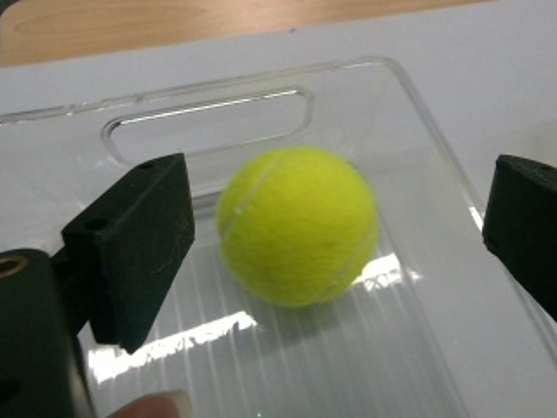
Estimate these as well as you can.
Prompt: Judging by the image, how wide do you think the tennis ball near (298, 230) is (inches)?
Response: About 2.4 in.

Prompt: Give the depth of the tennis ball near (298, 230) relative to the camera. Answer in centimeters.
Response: About 13.2 cm.

